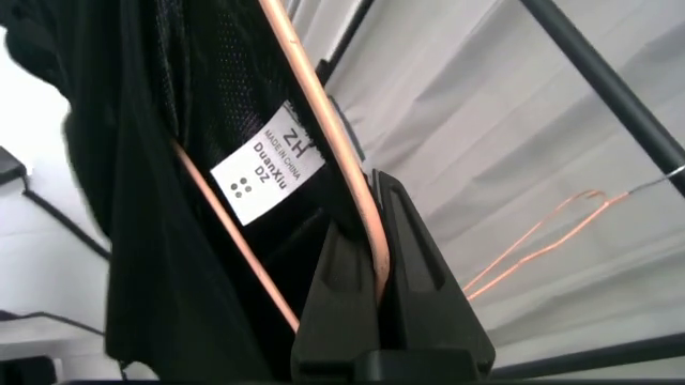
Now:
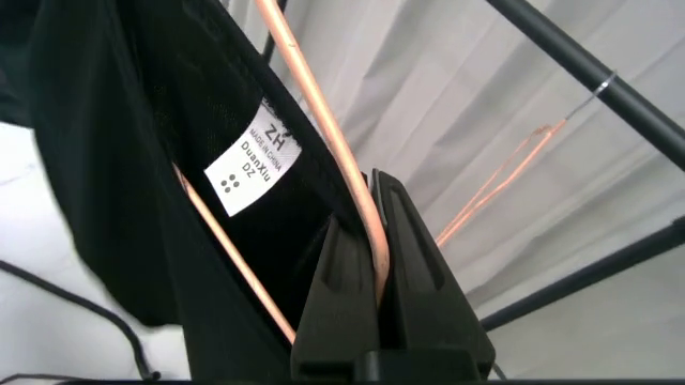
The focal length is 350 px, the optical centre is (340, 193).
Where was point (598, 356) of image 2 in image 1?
out of view
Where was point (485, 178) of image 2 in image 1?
[518, 223]
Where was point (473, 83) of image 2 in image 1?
[526, 127]
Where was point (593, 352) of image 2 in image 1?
out of view
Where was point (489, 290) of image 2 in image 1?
[498, 337]
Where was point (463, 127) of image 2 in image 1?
[506, 169]
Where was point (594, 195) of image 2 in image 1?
[631, 267]
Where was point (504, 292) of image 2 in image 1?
[513, 343]
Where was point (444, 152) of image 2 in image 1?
[481, 189]
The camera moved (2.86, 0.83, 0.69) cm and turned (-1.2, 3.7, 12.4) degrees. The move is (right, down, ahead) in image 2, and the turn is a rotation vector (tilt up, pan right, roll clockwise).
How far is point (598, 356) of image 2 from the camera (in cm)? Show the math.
Same point in image 1: out of view, so can't triangulate
Estimated depth ≈ 109.5 cm
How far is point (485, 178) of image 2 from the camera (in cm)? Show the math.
Same point in image 1: (518, 223)
Lens distortion: small
Corrected for the turn = (518, 223) rotated by (1.2, -3.7, -12.4) degrees = (492, 180)
Disparity in x = 492 - 485 = 7 px, too small to triangulate
Estimated depth ≈ 124.1 cm
